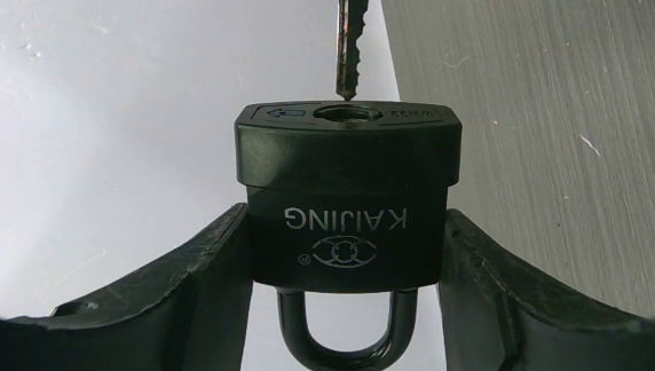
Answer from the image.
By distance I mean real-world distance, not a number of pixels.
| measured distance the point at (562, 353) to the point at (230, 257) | 3.1 inches |
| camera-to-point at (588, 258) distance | 16.1 inches |
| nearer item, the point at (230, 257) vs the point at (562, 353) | The point at (562, 353) |
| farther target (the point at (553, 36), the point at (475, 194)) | The point at (475, 194) |
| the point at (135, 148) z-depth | 25.0 inches |
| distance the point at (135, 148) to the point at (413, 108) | 22.4 inches |
